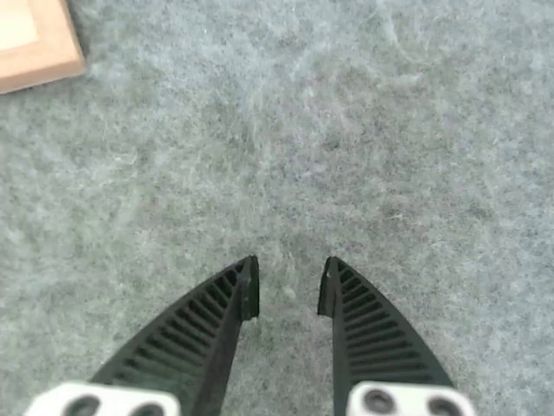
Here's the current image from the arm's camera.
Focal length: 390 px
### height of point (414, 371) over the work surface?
6.1 cm

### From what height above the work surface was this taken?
14.2 cm

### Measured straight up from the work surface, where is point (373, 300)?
3.6 cm

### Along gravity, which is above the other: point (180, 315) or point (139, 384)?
point (139, 384)

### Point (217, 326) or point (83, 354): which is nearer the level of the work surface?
point (83, 354)

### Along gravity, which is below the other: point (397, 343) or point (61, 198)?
point (61, 198)

